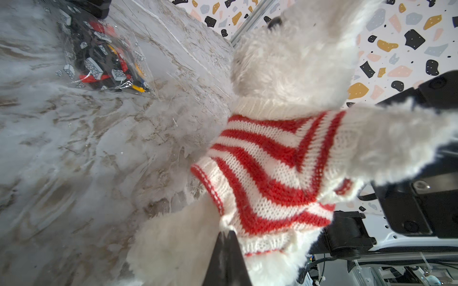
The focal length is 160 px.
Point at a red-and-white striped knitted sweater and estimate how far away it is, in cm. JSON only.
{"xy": [275, 198], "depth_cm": 8.5}
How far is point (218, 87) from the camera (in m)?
0.474
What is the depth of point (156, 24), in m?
0.386
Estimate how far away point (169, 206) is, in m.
0.227
